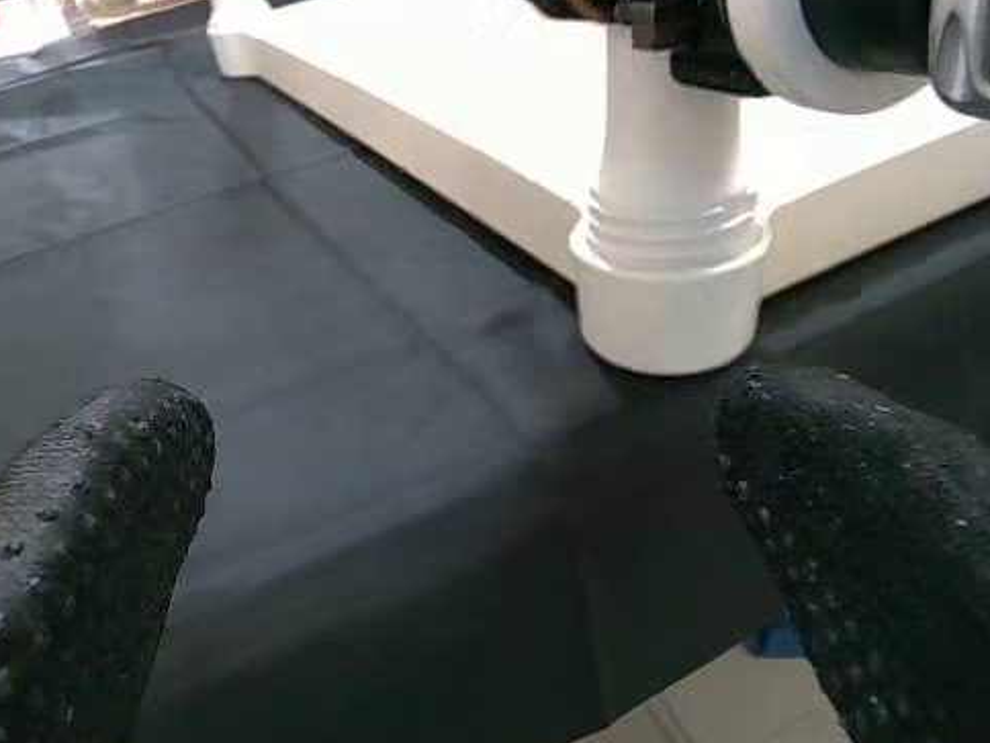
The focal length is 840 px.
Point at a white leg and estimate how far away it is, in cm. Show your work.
Location: (669, 242)
Edge pixels: (594, 194), (762, 220)
Apparent size = sqrt((762 - 594)^2 + (220 - 194)^2) = 170 px
Actual size ≈ 4.3 cm
Depth = focal length * actual size / apparent size = 840 * 4.3 / 170 = 21.2 cm
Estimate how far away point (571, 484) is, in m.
0.214
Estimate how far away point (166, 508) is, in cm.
8.5
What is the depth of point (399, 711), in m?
0.200
